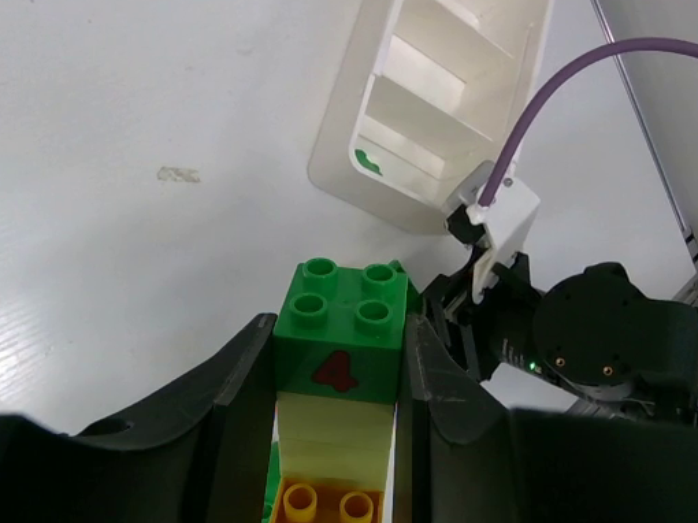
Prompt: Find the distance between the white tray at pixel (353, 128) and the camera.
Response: ~37 cm

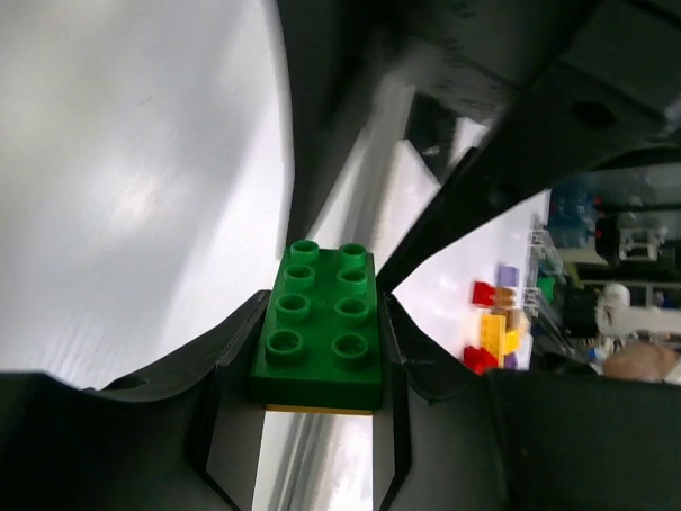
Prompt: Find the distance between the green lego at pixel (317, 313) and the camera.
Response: ~13 cm

